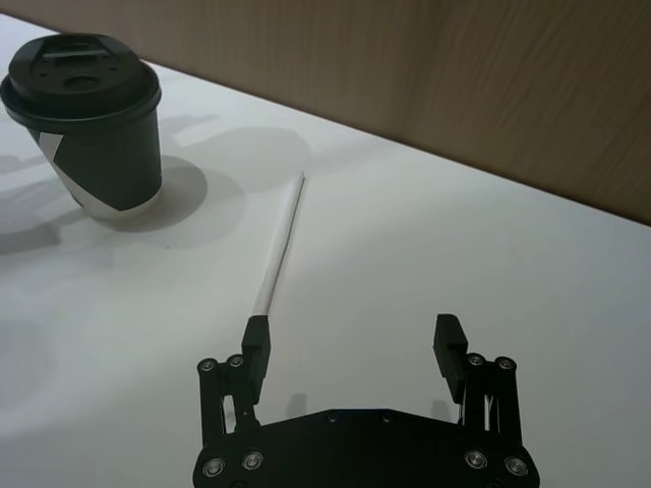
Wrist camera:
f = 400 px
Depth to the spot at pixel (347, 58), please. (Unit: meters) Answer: Roughly 0.381 meters.
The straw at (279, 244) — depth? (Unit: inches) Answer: Roughly 12.2 inches.
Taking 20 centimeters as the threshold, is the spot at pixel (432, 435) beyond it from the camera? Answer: No.
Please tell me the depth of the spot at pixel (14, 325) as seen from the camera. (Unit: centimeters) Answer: Roughly 24.1 centimeters.
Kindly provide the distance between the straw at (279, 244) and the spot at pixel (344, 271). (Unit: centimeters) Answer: Roughly 5.5 centimeters.
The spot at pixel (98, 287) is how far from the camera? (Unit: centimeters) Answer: Roughly 26.5 centimeters.
